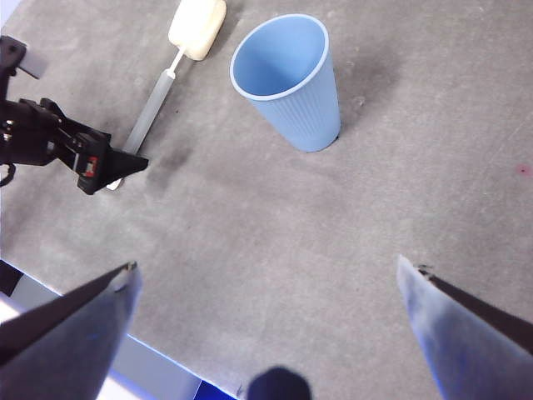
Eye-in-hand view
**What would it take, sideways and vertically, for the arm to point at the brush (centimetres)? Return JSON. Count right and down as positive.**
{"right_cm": -15.0, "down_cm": -1.1}

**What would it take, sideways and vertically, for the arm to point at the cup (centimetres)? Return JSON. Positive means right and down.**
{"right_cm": 1.5, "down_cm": -4.8}

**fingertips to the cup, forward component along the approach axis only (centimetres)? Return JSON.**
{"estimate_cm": 26.7}

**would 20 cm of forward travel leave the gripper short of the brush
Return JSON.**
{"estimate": true}

